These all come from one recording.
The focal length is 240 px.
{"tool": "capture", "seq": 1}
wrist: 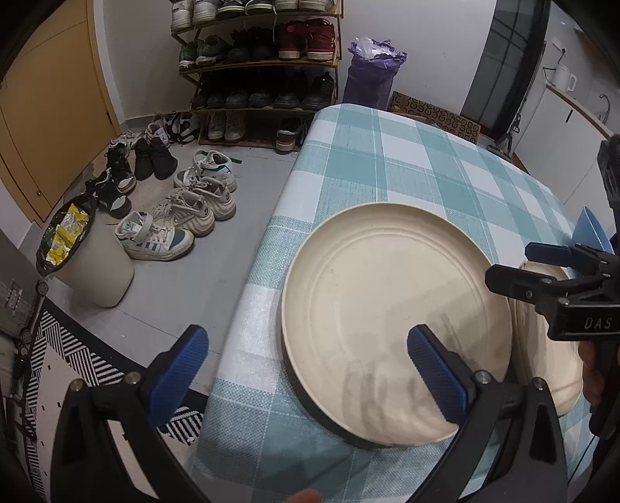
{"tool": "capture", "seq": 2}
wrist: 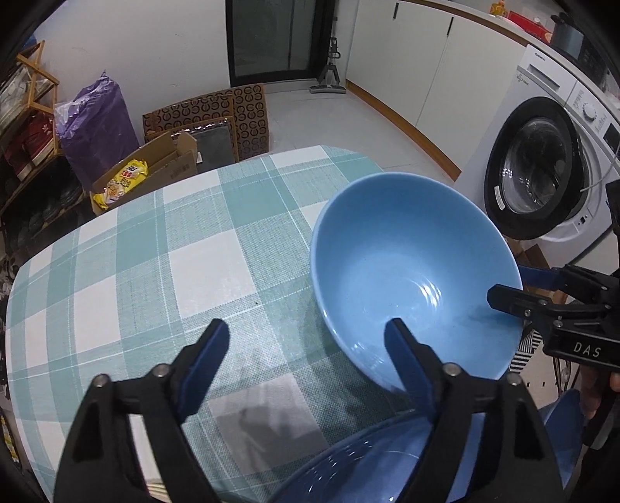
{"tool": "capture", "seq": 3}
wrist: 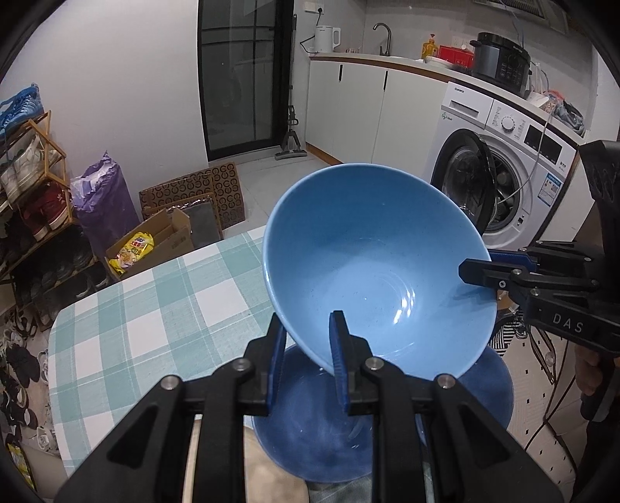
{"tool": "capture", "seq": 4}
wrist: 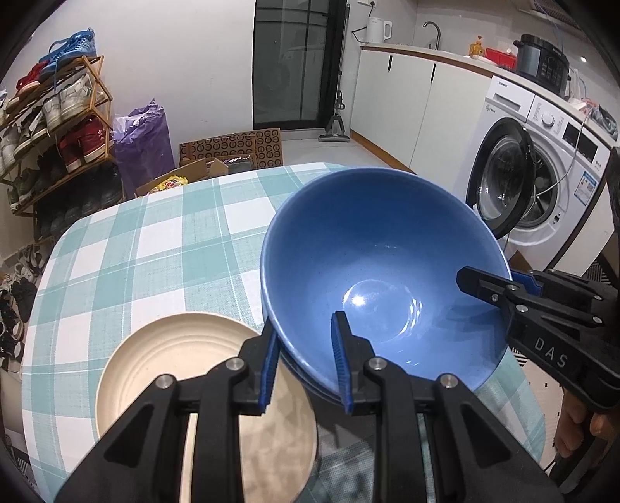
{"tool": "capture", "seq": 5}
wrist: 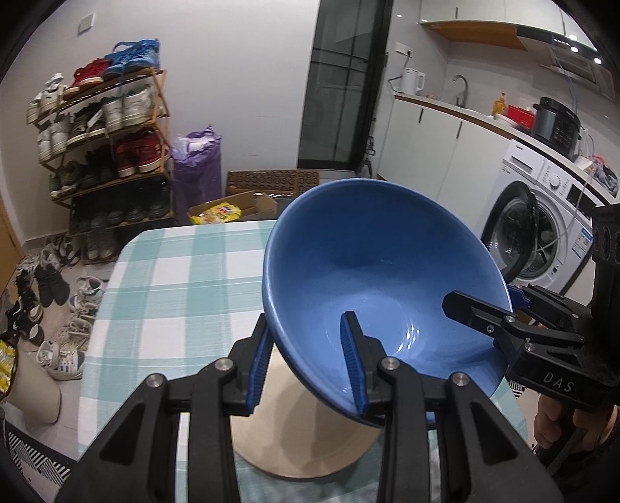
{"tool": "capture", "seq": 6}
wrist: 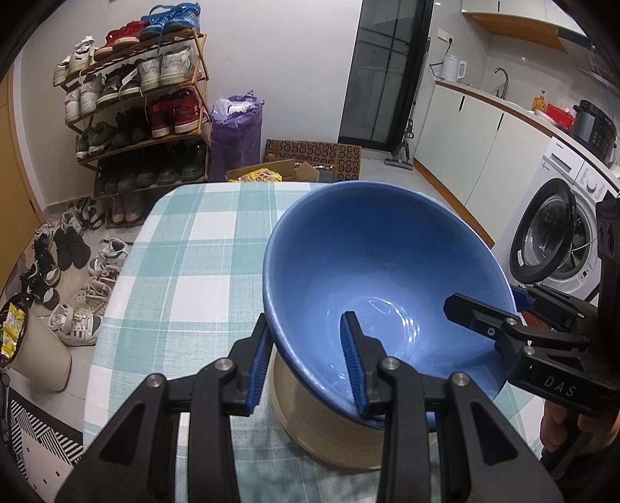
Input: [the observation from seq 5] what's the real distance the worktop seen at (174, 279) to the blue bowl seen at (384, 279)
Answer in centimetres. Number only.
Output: 36.8
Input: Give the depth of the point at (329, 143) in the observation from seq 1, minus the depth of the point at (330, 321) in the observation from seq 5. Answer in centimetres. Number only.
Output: 13.7
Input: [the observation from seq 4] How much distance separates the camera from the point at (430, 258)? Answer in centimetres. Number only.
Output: 18.7
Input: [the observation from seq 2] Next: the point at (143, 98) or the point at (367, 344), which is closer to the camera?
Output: point at (367, 344)
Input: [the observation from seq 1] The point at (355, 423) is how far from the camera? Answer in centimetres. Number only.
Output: 11.8
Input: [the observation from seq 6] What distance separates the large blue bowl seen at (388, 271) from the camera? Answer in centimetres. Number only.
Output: 19.9
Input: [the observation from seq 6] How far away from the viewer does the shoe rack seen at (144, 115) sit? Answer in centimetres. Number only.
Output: 68.6
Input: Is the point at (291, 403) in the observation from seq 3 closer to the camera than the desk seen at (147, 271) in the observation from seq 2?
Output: no
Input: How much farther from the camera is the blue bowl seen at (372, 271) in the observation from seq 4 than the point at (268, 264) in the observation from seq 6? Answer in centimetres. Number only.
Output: 9.2
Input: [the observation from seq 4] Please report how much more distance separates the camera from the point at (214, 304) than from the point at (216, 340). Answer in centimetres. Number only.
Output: 5.0
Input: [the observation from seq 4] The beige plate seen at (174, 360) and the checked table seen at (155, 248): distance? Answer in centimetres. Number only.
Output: 18.7
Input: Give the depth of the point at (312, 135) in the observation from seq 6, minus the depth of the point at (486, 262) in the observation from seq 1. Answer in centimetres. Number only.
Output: 91.6
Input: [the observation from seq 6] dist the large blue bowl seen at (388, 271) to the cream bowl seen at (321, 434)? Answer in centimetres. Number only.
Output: 16.2
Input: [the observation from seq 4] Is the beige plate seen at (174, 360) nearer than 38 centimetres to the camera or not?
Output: yes
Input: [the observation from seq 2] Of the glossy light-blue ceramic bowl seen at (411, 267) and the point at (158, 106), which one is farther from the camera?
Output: point at (158, 106)
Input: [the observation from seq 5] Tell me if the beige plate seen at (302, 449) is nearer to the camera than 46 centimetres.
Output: yes
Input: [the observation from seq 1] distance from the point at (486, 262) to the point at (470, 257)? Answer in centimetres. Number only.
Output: 1.7
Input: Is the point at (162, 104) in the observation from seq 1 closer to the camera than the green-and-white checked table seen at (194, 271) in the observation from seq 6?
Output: no
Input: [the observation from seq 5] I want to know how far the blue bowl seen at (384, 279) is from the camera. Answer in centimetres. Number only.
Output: 19.4
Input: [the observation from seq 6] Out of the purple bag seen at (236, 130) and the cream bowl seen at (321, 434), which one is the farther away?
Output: purple bag
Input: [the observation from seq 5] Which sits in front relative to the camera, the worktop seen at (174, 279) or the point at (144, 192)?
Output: worktop seen at (174, 279)
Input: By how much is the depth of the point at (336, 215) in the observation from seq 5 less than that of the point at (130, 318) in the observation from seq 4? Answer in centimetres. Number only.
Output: 5.3
